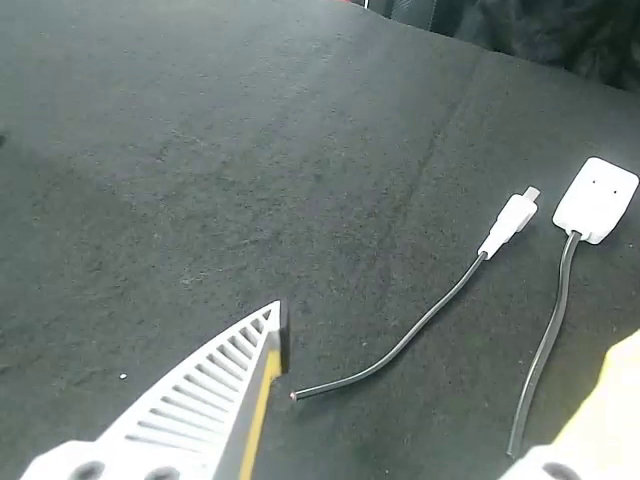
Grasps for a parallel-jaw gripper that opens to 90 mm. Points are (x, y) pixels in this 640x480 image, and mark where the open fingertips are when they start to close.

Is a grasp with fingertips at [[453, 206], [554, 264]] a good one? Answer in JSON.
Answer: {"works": true}

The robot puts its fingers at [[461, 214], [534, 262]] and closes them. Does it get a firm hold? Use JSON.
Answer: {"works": true}

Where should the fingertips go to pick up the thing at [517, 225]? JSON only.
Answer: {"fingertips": [[467, 221], [520, 259]]}

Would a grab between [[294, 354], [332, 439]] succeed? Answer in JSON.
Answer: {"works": true}

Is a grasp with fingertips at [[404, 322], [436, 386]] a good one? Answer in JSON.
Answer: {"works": false, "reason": "slips"}

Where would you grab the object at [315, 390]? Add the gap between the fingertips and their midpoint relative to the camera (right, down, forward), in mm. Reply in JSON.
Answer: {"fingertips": [[306, 358], [336, 429]], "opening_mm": 31, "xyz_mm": [5, 66, 190]}

